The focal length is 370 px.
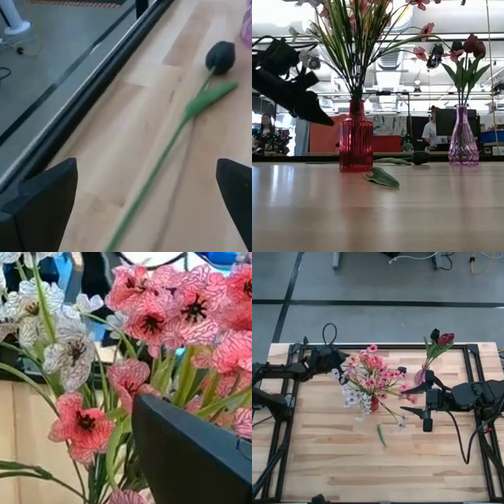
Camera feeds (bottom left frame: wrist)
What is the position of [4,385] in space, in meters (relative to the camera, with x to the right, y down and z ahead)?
(-0.221, 0.016, 0.644)

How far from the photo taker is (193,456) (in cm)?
8.1

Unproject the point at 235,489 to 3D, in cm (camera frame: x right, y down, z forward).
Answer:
(1.8, 1.9, 7.0)

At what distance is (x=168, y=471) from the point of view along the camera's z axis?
9.1 cm

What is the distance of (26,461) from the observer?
528 millimetres

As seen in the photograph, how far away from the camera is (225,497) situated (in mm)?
73

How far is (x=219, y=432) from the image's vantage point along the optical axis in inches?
3.43

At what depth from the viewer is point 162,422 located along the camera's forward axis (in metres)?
0.092

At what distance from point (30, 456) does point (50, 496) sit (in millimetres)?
71

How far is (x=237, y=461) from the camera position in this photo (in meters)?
0.074

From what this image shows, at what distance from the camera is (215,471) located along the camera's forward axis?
0.075m

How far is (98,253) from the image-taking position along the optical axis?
0.477 metres

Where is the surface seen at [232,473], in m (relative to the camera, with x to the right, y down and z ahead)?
(0.017, 0.016, 0.071)
